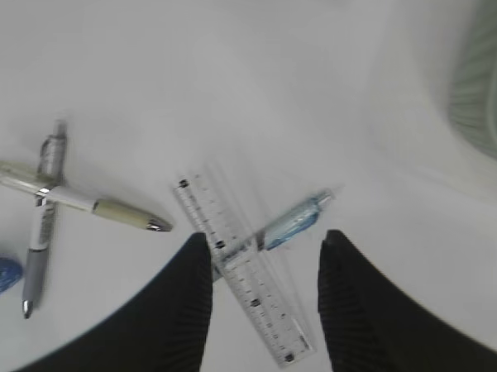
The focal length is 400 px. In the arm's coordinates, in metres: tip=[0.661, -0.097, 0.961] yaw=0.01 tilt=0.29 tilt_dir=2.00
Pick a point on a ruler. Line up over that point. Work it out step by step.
Ruler: pixel (240, 262)
Where the gripper would land: (286, 156)
Offset right in the picture ≈ -0.031 m
Offset up in the picture ≈ -0.074 m
Picture right, in the arm's axes = (cos(yaw), sin(yaw)) = (cos(0.01), sin(0.01)) = (1.000, 0.010)
Picture up, in the arm's axes = (-sin(yaw), cos(yaw)) = (-0.010, 1.000)
Move = offset right * picture right + offset up * picture up = -0.031 * (1.000, 0.010) + (-0.074) * (-0.010, 1.000) = (-0.030, -0.074) m
Goal = tip + move = (0.661, -0.097) + (-0.030, -0.074) = (0.631, -0.171) m
Distance to move = sqrt((-0.030)^2 + (-0.074)^2) = 0.080 m
Lined up before moving (within 0.02 m)? 0.080 >= 0.02, so no
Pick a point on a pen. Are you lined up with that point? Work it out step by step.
Pen: pixel (54, 146)
Where the gripper would land: (286, 156)
Offset right in the picture ≈ -0.166 m
Offset up in the picture ≈ 0.005 m
Picture right, in the arm's axes = (cos(yaw), sin(yaw)) = (cos(0.01), sin(0.01)) = (1.000, 0.010)
Picture up, in the arm's axes = (-sin(yaw), cos(yaw)) = (-0.010, 1.000)
Move = offset right * picture right + offset up * picture up = -0.166 * (1.000, 0.010) + 0.005 * (-0.010, 1.000) = (-0.166, 0.003) m
Goal = tip + move = (0.661, -0.097) + (-0.166, 0.003) = (0.495, -0.094) m
Distance to move = sqrt((-0.166)^2 + 0.003^2) = 0.166 m
Lined up (within 0.02 m)? 0.166 >= 0.02, so no
